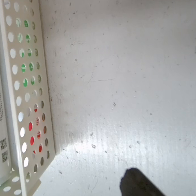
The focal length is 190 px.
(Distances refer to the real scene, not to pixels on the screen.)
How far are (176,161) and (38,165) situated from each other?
0.451ft

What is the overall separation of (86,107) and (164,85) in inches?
3.17

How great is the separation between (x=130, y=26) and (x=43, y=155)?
16.1 centimetres

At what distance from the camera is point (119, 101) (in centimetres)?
22.2

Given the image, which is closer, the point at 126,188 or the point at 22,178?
the point at 126,188

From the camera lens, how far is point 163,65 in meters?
0.207

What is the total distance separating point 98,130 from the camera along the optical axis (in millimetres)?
235

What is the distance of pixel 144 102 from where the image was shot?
218 mm

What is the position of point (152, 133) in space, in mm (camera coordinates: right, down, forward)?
(51, 33, 223)

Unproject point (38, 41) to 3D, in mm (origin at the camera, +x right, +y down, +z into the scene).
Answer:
(-70, -62, 212)

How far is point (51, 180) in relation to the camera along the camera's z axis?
26.5 centimetres

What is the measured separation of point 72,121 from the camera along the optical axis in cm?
24.0

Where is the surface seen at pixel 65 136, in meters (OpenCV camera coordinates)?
(-0.042, 0.045, 0.246)

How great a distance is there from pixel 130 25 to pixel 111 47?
2.7 centimetres

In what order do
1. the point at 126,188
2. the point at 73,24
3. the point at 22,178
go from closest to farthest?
the point at 126,188
the point at 22,178
the point at 73,24

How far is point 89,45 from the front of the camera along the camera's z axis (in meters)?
0.215

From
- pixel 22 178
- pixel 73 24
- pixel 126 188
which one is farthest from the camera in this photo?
pixel 73 24

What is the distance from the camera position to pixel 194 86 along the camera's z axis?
0.675ft

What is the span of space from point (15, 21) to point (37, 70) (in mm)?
59

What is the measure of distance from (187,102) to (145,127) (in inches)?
1.73

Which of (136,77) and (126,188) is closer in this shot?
(126,188)

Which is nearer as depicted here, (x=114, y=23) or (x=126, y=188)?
(x=126, y=188)

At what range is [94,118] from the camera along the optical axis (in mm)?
233
